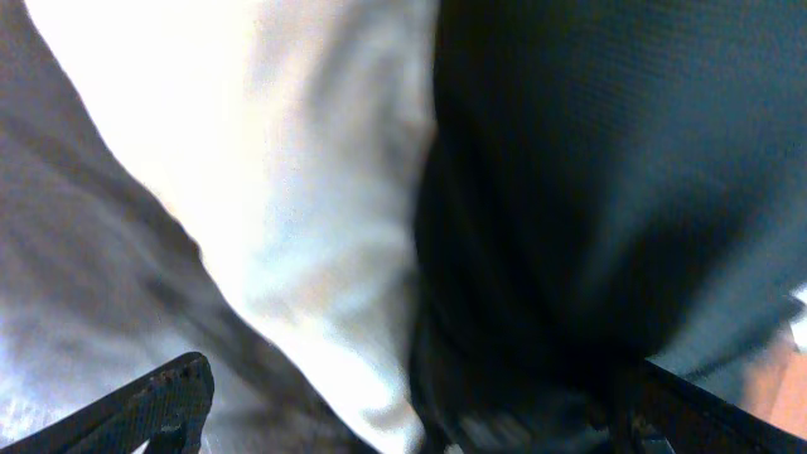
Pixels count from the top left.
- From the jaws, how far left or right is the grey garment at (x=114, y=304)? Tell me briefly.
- Roughly 8.3 cm left.
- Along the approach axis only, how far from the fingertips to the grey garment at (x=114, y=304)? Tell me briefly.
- Looks like 2.3 cm.
